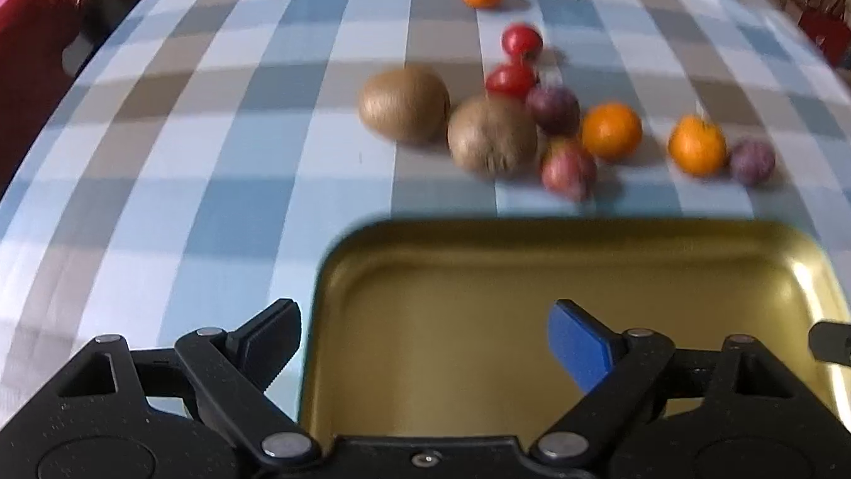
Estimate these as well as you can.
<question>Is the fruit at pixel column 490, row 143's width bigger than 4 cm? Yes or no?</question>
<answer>Yes</answer>
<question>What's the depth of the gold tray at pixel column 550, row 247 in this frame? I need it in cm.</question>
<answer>~24.7 cm</answer>
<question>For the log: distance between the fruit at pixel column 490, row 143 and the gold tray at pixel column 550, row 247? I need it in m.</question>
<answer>~0.066 m</answer>
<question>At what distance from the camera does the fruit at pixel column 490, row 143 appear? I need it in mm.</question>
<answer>~261 mm</answer>
